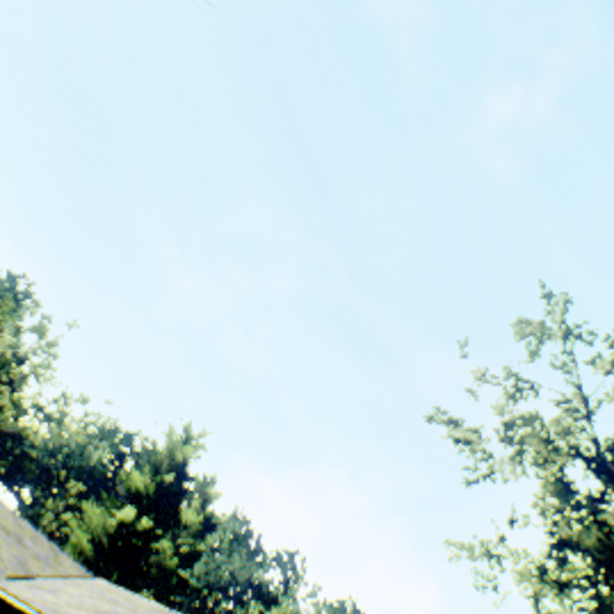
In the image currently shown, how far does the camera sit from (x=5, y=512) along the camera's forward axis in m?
25.0

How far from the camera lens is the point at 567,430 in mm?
24870

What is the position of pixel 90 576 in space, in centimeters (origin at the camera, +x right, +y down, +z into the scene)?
(-786, 927, 2731)

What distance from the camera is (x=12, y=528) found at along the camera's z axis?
24244 millimetres

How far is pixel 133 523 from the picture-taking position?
61.1 metres

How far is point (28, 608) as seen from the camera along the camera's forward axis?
17157 millimetres

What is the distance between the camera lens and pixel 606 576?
24.4 metres

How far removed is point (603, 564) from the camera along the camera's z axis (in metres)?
25.0

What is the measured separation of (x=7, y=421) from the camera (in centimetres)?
8005

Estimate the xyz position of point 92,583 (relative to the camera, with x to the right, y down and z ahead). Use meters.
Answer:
(-7.20, 8.80, 25.33)

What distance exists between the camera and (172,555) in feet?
229
